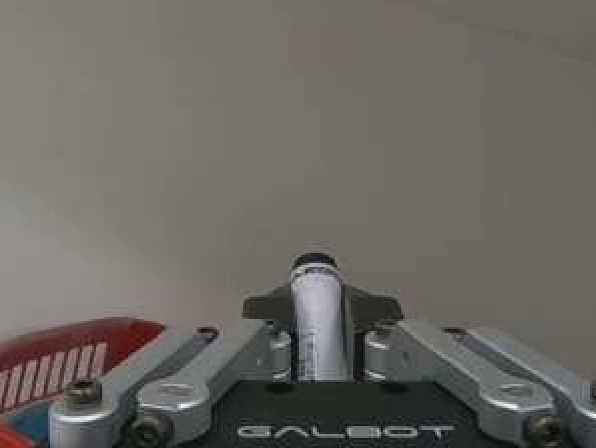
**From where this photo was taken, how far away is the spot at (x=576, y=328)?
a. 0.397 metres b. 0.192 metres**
a

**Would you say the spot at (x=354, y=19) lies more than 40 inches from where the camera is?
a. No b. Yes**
a

